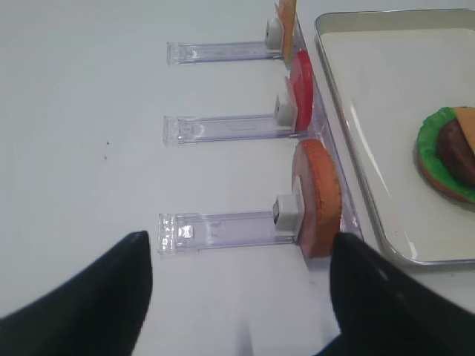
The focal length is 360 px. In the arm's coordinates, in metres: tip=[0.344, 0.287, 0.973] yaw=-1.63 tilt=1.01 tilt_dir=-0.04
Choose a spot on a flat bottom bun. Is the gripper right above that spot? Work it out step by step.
Flat bottom bun: at (319, 197)
Spot straight below the gripper: (247, 353)
Offset right in the image: about 0.053 m
Offset up in the image: about 0.080 m
Image right, in the arm's axes = (cos(yaw), sin(yaw)) = (cos(-1.63), sin(-1.63)) = (-0.059, -0.998)
Image up, in the arm's axes = (-sin(yaw), cos(yaw)) = (0.998, -0.059)
Move = offset right * image right + offset up * image up = 0.053 * (-0.059, -0.998) + 0.080 * (0.998, -0.059) = (0.077, -0.058) m
Target = tip + move = (0.344, 0.287) + (0.077, -0.058) = (0.421, 0.229) m
Distance to move = sqrt(0.077^2 + (-0.058)^2) = 0.096 m
Lined up (within 0.02 m)? 0.096 >= 0.02, so no
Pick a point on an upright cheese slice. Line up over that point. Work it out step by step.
Upright cheese slice: at (288, 23)
Spot straight below the gripper: (247, 353)
Offset right in the image: about 0.061 m
Offset up in the image: about 0.348 m
Image right, in the arm's axes = (cos(yaw), sin(yaw)) = (cos(-1.63), sin(-1.63)) = (-0.059, -0.998)
Image up, in the arm's axes = (-sin(yaw), cos(yaw)) = (0.998, -0.059)
Move = offset right * image right + offset up * image up = 0.061 * (-0.059, -0.998) + 0.348 * (0.998, -0.059) = (0.344, -0.081) m
Target = tip + move = (0.344, 0.287) + (0.344, -0.081) = (0.688, 0.206) m
Distance to move = sqrt(0.344^2 + (-0.081)^2) = 0.353 m
Already lined up (within 0.02 m)? 0.353 >= 0.02, so no
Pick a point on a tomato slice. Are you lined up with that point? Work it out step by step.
Tomato slice: at (301, 100)
Spot straight below the gripper: (247, 353)
Offset right in the image: about 0.063 m
Offset up in the image: about 0.222 m
Image right, in the arm's axes = (cos(yaw), sin(yaw)) = (cos(-1.63), sin(-1.63)) = (-0.059, -0.998)
Image up, in the arm's axes = (-sin(yaw), cos(yaw)) = (0.998, -0.059)
Move = offset right * image right + offset up * image up = 0.063 * (-0.059, -0.998) + 0.222 * (0.998, -0.059) = (0.218, -0.076) m
Target = tip + move = (0.344, 0.287) + (0.218, -0.076) = (0.562, 0.211) m
Distance to move = sqrt(0.218^2 + (-0.076)^2) = 0.231 m
Lined up (within 0.02 m)? 0.231 >= 0.02, so no
